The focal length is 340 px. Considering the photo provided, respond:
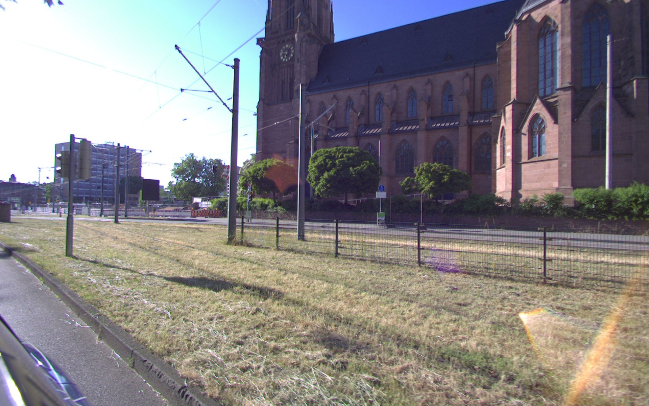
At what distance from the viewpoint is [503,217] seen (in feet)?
86.7

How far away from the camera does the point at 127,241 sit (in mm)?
13366

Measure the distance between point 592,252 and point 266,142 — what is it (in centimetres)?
5624

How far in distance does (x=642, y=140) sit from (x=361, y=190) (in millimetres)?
22413

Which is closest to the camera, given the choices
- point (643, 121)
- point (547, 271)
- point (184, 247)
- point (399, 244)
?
point (547, 271)

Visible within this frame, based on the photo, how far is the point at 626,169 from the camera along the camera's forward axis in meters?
26.5

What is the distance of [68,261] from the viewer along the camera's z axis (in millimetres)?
8111

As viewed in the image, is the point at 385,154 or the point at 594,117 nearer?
the point at 594,117

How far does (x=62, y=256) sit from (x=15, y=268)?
1.28m

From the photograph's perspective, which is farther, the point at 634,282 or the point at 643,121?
the point at 643,121

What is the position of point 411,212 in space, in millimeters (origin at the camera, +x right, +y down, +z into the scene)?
(8528, 949, 31286)

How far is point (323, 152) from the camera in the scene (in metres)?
37.0

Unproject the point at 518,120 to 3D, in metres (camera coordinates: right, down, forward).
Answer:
(19.09, -7.55, 32.46)

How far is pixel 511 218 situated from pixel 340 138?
2877 centimetres

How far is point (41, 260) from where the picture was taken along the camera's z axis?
25.3ft

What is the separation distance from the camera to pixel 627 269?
334 inches

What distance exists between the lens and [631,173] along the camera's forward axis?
26373 mm

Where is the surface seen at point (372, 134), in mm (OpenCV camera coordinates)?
(7547, -9259, 47799)

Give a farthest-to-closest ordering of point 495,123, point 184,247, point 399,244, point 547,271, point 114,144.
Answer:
point 495,123, point 114,144, point 399,244, point 184,247, point 547,271

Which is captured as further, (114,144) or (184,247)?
(114,144)

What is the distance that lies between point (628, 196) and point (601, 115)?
9.49 m

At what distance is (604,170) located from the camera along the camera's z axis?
27185 millimetres

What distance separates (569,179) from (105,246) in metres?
32.6
